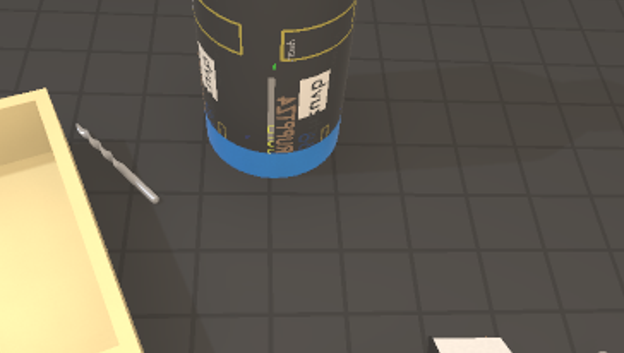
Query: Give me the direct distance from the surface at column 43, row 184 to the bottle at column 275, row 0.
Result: 11.9 centimeters
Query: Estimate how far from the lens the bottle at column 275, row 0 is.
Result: 19.1 centimeters
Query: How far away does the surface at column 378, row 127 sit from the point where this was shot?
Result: 27.7 centimeters
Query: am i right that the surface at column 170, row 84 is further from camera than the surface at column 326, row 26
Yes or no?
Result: Yes
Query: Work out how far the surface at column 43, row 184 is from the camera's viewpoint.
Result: 24.0 centimeters
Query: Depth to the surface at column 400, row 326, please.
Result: 21.4 centimeters
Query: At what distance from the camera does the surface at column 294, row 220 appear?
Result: 24.1 centimeters
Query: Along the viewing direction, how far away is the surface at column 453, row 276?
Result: 22.9 centimeters
